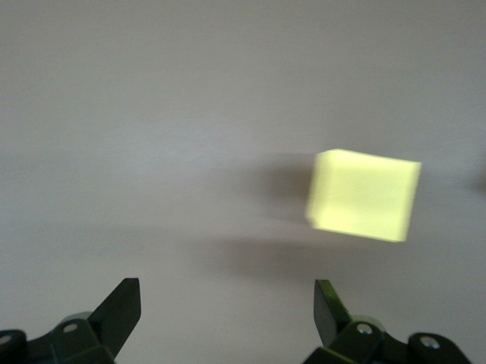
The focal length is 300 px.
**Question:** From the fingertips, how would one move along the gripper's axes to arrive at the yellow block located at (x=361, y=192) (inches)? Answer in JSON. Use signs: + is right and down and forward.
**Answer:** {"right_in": 3.8, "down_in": -2.0, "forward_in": 2.2}

